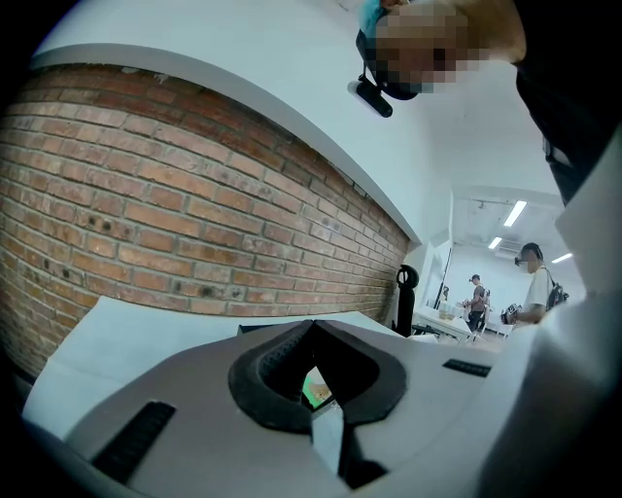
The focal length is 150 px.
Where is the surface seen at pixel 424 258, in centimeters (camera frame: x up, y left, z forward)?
(-9.1, -103.0, 114.9)

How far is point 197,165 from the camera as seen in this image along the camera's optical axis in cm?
31.5

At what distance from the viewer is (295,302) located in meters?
0.595

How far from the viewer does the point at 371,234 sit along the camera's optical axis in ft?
2.800

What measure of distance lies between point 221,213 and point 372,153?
62.0cm

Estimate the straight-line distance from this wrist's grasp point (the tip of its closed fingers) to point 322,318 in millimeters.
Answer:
625

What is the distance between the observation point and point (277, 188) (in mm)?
470

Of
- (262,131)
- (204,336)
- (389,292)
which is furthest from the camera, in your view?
(389,292)

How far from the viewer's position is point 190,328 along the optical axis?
307 millimetres

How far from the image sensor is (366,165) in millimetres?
519

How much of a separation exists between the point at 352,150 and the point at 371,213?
1.443 ft

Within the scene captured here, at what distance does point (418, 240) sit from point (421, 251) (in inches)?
4.67

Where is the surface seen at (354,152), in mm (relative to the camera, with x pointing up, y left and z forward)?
(350, -155, 467)

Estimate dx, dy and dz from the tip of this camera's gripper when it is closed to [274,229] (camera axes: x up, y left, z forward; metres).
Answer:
(0.119, 0.134, 0.380)

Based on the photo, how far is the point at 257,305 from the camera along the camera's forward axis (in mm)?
493

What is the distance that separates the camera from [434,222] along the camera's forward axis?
109.6cm

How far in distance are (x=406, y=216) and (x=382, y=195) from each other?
1.062 ft

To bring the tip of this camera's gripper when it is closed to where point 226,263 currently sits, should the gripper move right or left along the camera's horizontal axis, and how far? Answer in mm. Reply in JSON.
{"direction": "left", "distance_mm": 267}

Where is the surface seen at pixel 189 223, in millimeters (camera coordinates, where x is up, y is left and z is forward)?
(69, 336, 332)

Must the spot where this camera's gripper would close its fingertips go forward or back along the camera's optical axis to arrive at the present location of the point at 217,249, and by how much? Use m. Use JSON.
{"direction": "forward", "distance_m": 0.280}

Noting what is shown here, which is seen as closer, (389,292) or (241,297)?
(241,297)

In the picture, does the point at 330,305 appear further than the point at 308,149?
Yes

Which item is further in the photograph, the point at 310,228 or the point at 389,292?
the point at 389,292

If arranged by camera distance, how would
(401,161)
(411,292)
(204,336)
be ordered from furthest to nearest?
(411,292)
(401,161)
(204,336)

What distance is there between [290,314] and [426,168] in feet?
5.110

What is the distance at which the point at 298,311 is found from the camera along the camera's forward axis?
2.005ft

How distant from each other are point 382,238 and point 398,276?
1.192ft
